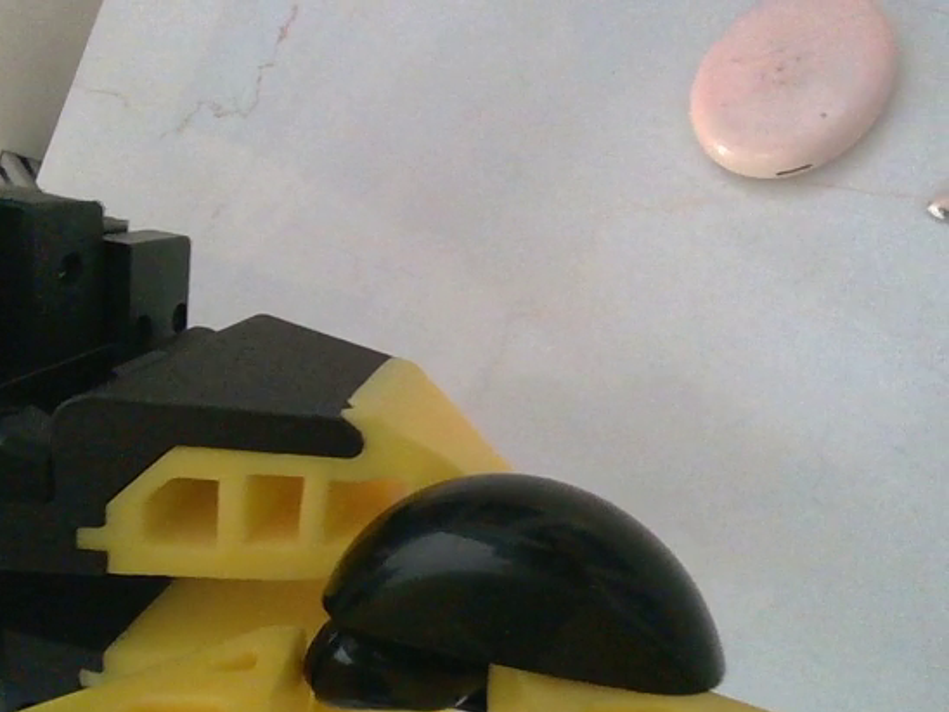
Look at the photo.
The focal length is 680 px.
Input: Report the distance the round pink disc lies ahead of the fingertips along the gripper's heading.
A: 5.2 in
B: 3.6 in
Output: A
Input: Left/right offset of the round pink disc with respect to the end effector?
A: left 4.1 in
B: right 4.1 in
Output: B
Input: State the up/down offset of the round pink disc from the gripper's pointing line in the gripper frame.
A: up 2.8 in
B: down 2.8 in
Output: A
